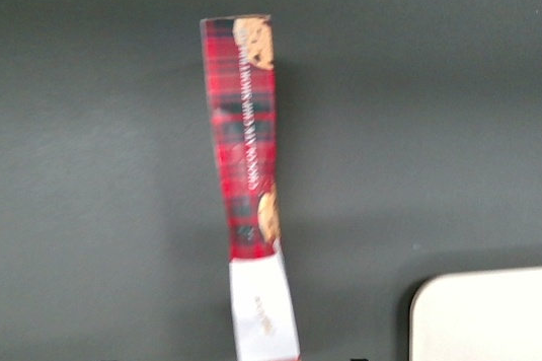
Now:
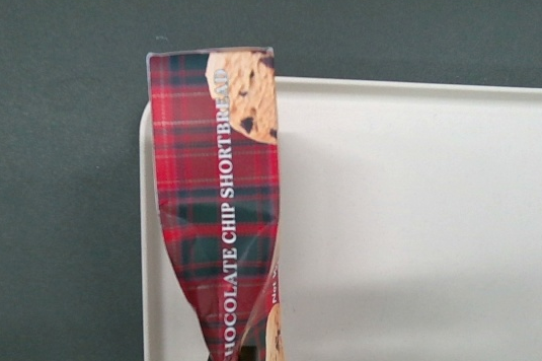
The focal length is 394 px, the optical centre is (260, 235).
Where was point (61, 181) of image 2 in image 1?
[366, 332]
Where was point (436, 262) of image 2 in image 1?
out of view
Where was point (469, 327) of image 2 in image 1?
out of view
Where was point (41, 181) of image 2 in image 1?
[354, 333]
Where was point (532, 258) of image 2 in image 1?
out of view
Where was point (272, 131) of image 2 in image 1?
moved
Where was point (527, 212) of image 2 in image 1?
out of view
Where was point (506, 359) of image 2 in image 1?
out of view
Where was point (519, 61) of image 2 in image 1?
out of view
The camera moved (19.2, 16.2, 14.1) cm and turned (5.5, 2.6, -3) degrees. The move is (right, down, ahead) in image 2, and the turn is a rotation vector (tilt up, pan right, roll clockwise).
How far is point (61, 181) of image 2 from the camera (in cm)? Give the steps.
In image 1: (366, 332)
Lens distortion: small
With the camera's turn undone = (366, 332) rotated by (-5.5, -2.6, 3) degrees = (344, 377)
Shift in x = 344 − 61 = 283 px
Pixels from centre = 344 − 260 = 84 px
Depth = (focal length × move right − pixels from centre × move ahead) ÷ shift = (394 × 19.2 − 84 × 14.1) ÷ 283 = (7564.8 − 1184.4) ÷ 283 = 6380.4 ÷ 283 = 22.5 cm
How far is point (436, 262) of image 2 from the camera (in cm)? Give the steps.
In image 1: out of view, so can't triangulate
Depth ≈ 25.7 cm
